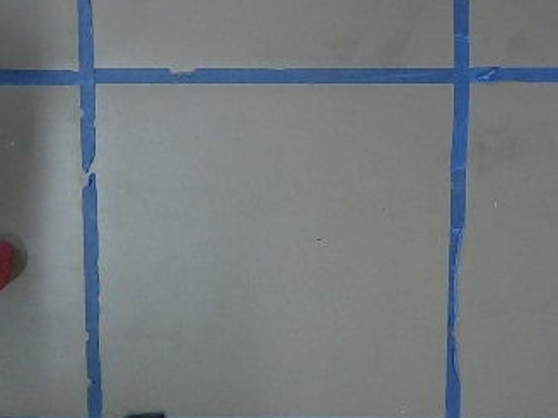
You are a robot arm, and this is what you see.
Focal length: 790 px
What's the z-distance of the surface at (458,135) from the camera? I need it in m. 0.511 m
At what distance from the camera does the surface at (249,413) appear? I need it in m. 0.558 m
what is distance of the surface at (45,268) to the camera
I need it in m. 0.549 m
